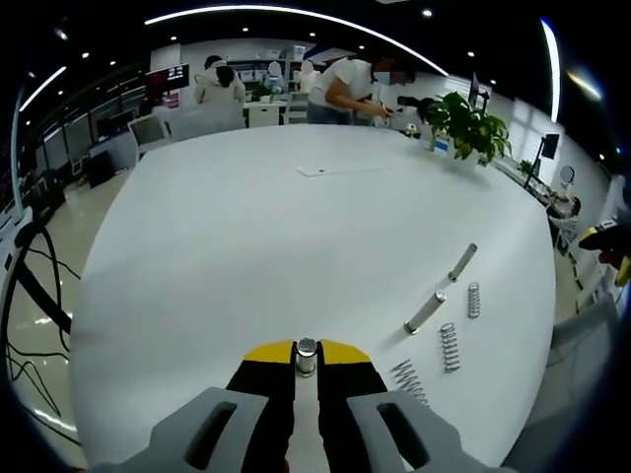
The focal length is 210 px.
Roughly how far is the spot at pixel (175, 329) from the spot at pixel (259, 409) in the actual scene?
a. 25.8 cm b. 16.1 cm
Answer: b
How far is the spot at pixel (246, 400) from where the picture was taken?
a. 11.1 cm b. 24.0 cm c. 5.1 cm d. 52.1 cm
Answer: c
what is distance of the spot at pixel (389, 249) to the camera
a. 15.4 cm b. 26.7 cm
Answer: b
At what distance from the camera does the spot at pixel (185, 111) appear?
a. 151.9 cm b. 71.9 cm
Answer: b
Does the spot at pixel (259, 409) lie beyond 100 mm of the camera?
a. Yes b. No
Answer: b
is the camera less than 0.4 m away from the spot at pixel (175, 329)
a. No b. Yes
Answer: b
